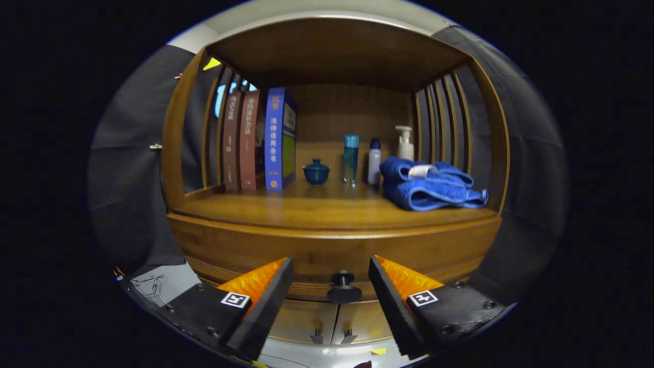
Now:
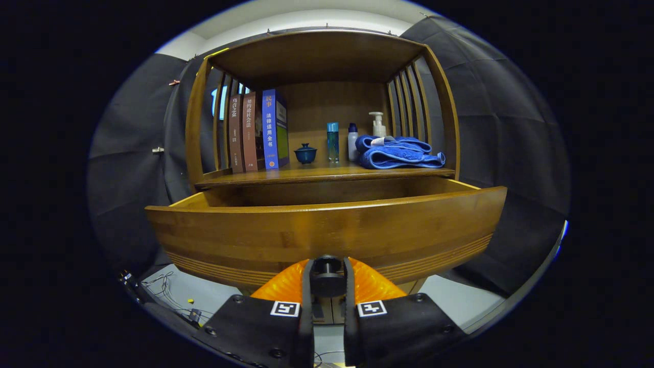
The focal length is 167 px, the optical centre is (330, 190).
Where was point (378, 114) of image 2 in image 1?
[406, 130]
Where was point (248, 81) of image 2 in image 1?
[252, 75]
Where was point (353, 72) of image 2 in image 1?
[380, 76]
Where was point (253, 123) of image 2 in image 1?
[254, 129]
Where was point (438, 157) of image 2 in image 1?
[483, 195]
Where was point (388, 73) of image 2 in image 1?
[418, 81]
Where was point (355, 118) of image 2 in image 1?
[377, 131]
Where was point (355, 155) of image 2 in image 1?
[376, 179]
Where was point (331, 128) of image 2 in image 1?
[350, 142]
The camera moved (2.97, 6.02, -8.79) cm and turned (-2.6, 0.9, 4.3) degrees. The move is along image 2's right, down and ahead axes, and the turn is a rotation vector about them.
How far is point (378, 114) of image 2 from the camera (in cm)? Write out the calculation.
In image 1: (406, 130)
Lens distortion: too large to triangulate
Estimated depth ≈ 46.1 cm
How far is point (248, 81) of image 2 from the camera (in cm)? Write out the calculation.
In image 1: (252, 75)
Lens distortion: too large to triangulate
Estimated depth ≈ 39.7 cm
